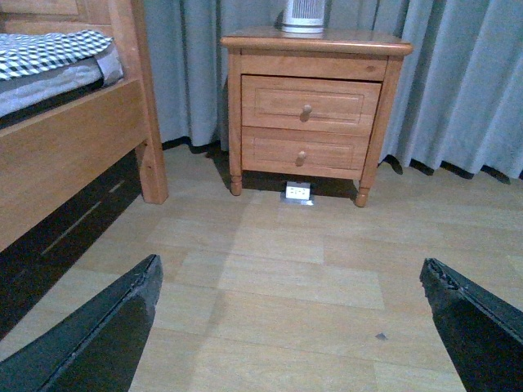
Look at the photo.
Input: Based on the image, is the drawer @ 335,106 less than 6 cm across?
Output: No.
Input: The location of the drawer @ 335,106: how do I move the nightstand @ 311,95 there, using the camera's left/right, up/down and forward/back?
Output: 6.5 cm right; 2.8 cm down; 0.3 cm forward.
